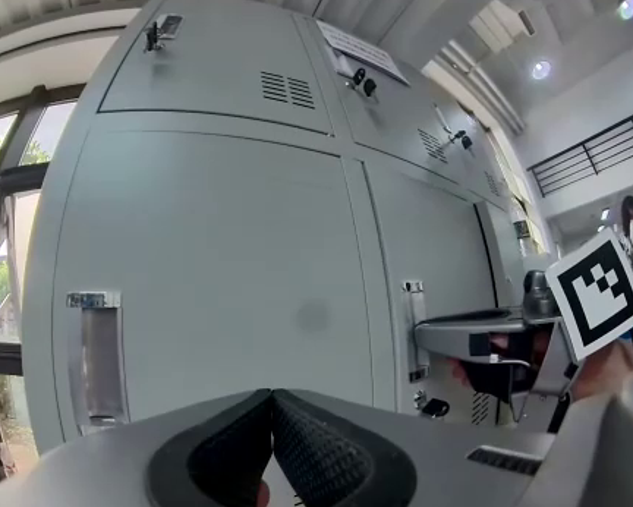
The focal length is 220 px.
Q1. Point (399,279) is less than 10 centimeters from camera, true?
A1. no

Q2. Is point (425,317) or point (348,375) the nearer one?
A2. point (348,375)

Q3. How far away from the viewer does point (283,189) sit in cm? Number only.
A3. 19.7

Q4. So how far away from us is point (91,355) in this picture in cm? Number only.
A4. 8.7

Q5. Now determine: point (170,409) or point (459,233), which is farther from the camera?
A5. point (459,233)

Q6. Estimate the true distance between point (91,355) and point (283,189). (Unit: cm) Number only.
A6. 20.0

Q7. How far would I have to move to get from point (399,279) to point (170,409) in a straight line in cm? Number only.
A7. 23.8

Q8. How far is point (348,375) away from point (425,317) in cm? Number only.
A8. 12.2

